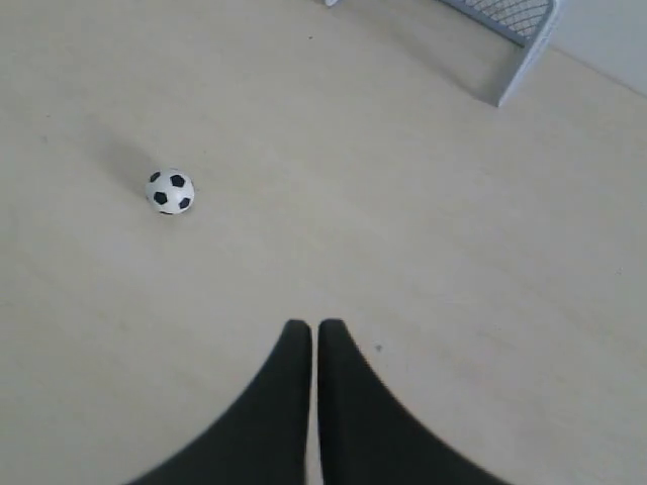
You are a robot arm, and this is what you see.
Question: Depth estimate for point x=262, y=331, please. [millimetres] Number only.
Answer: 358

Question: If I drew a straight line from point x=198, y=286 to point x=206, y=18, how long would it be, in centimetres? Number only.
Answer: 27.1

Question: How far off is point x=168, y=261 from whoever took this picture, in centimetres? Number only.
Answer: 37.7

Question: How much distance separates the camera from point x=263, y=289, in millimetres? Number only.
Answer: 372

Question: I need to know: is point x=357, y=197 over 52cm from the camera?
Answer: no

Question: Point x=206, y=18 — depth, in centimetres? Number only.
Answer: 48.5

